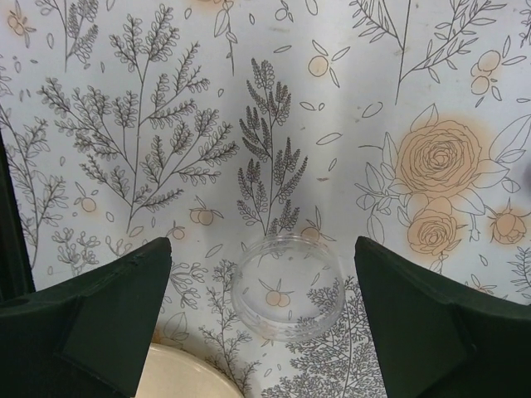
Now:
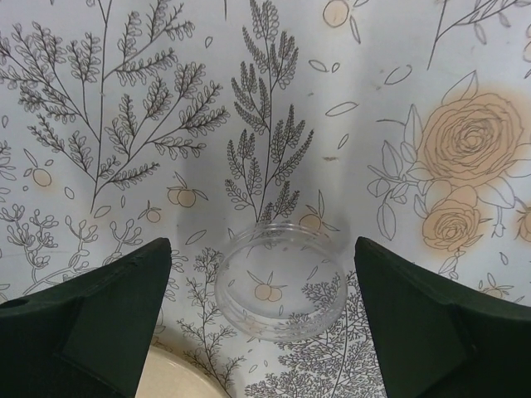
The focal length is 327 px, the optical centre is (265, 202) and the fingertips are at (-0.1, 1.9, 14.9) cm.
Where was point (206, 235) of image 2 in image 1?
[222, 249]
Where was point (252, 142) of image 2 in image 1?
[258, 168]
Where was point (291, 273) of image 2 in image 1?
[297, 280]
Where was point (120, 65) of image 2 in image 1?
[152, 113]
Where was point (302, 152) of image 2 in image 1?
[299, 175]
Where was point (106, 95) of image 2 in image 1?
[141, 137]
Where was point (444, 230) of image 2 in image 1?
[426, 237]
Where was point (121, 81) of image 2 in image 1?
[153, 126]
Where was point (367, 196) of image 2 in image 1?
[357, 210]
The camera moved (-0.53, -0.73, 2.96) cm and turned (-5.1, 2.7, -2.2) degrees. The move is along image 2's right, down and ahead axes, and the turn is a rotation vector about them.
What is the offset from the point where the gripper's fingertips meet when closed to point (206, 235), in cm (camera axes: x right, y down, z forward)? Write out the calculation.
Same point in image 1: (222, 249)
Lens distortion: small
Without the rotation = (222, 249) rotated by (5.1, -2.7, 2.2) degrees = (205, 218)
Parallax in y = 218 - 235 = -17 px
Pixels from centre = 218 - 202 = 16 px
Depth = (focal length * move down - pixels from centre * move ahead) / parallax = (327 * (-0.73) - 16 * 2.96) / (-17) = (-238.71 - 47.36) / (-17) = -286.07 / (-17) = 16.8 cm
Right of the camera = (x - centre x) * depth / focal length = (206 - 265) * 16.8 / 327 = -3.0 cm
Down from the camera = (y - centre y) * depth / focal length = (235 - 202) * 16.8 / 327 = 1.7 cm
From the fingertips = (right, down, depth) - fingertips = (-3.0, 1.7, 16.8) - (-0.1, 1.9, 14.9) = (-2.9, -0.2, 1.9) cm
Between the fingers? maybe
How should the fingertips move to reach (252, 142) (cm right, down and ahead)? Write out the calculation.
Same point in image 1: (258, 168)
Lens distortion: small
Without the rotation = (258, 168) rotated by (5.1, -2.7, 2.2) degrees = (244, 138)
Parallax in x = 244 - 252 = -8 px, too small to triangulate
Depth by eye ~ 14.2 cm
Right of the camera = (x - centre x) * depth / focal length = (252 - 265) * 14.2 / 327 = -0.6 cm
Down from the camera = (y - centre y) * depth / focal length = (142 - 202) * 14.2 / 327 = -2.6 cm
From the fingertips = (right, down, depth) - fingertips = (-0.6, -2.6, 14.2) - (-0.1, 1.9, 14.9) = (-0.5, -4.5, -0.7) cm
Between the fingers? no
